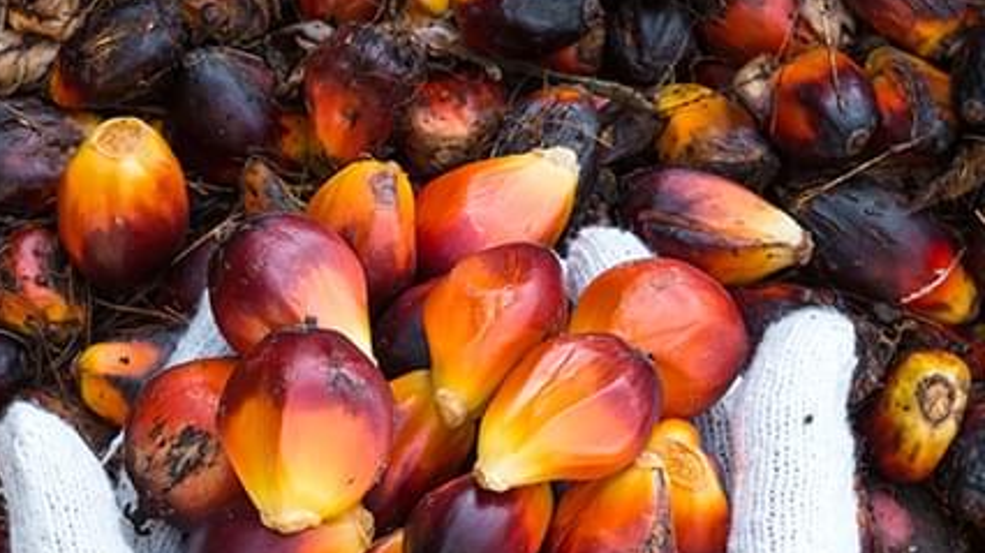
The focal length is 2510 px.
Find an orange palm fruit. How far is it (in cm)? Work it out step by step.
Location: (306, 426)
Opposite edges: (301, 528), (310, 329)
Apparent span = sqrt((310 - 301)^2 + (528 - 329)^2) = 199 px
True span ≈ 4.5 cm
Depth = focal length * true span / apparent span = 2510 * 4.5 / 199 = 56.8 cm
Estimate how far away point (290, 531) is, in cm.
58.0
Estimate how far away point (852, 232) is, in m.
0.706
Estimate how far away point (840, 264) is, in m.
0.708
